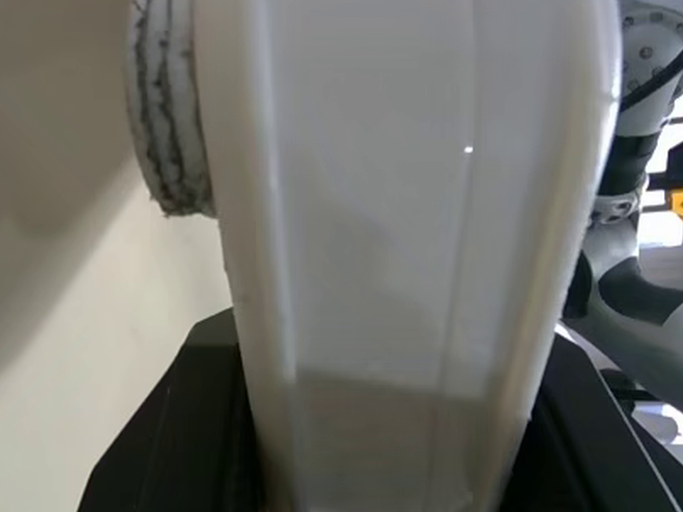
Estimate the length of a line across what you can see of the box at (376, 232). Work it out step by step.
True span ≈ 3.2 cm
Edge pixels: (222, 232), (583, 232)
Span in pixels = 583 - 222 = 361 px
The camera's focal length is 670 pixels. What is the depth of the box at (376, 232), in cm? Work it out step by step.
Depth = focal length · true span / span in pixels = 670 · 3.2 / 361 = 5.9 cm
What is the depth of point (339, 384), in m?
0.063
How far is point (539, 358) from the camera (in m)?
0.062
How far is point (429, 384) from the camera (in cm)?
6.3
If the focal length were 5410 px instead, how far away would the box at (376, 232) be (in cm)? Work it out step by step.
Depth = focal length · true span / span in pixels = 5410 · 3.2 / 361 = 48.0 cm
